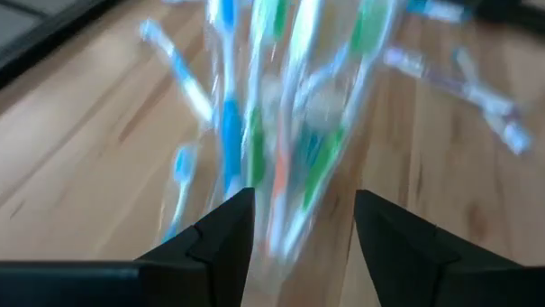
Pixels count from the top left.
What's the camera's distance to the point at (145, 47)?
352 mm.
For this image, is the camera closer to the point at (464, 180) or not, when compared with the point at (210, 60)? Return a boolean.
True
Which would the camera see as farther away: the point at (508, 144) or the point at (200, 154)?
The point at (508, 144).
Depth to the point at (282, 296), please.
207 mm.
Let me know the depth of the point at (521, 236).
254 mm.
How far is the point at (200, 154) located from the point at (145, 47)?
175 mm.
